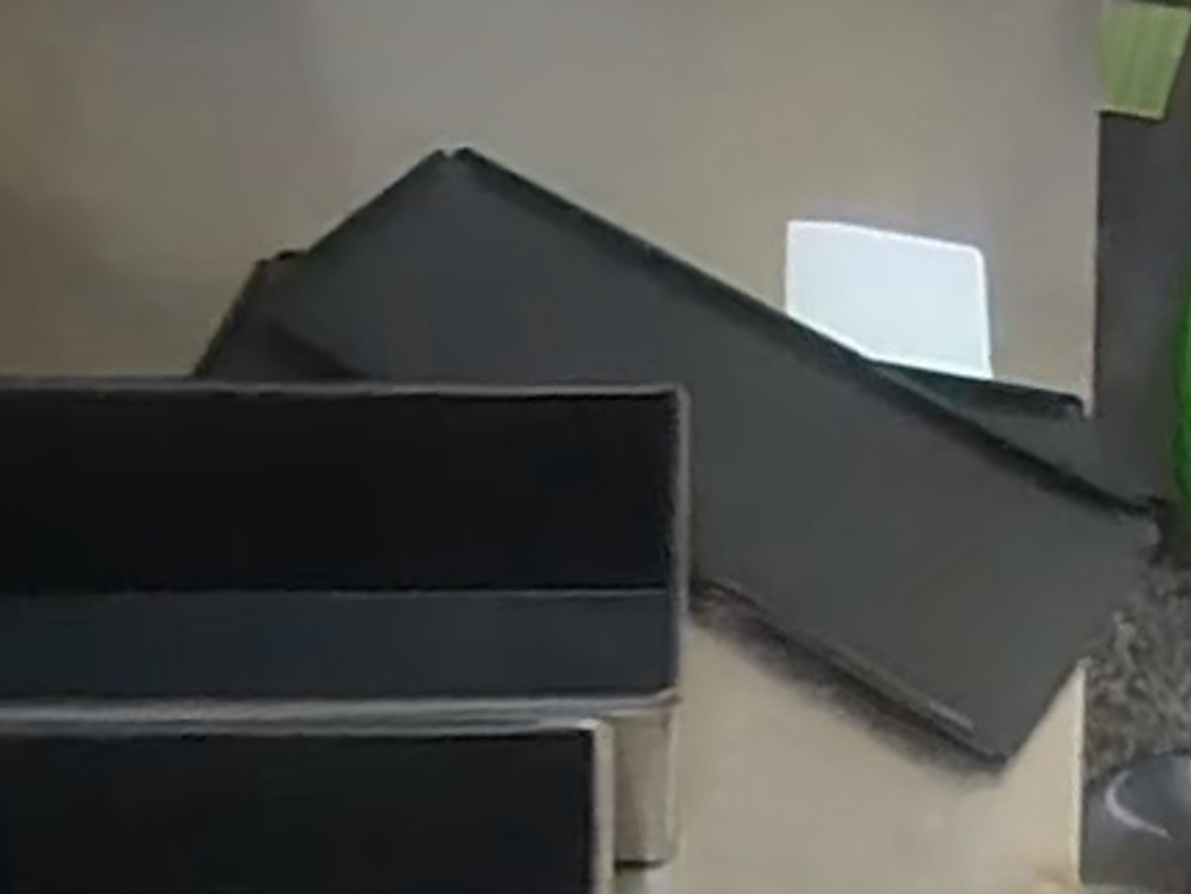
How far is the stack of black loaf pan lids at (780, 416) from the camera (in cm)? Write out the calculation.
Edges: (259, 264), (1078, 664)
Physical size ≈ 38.3 cm
Apparent size = √((1078 − 259)² + (664 − 264)²) = 911 px
Focal length ≈ 1700 px
Distance from the camera = focal length × physical size / apparent size = 1700 × 38.3 / 911 = 71.5 cm
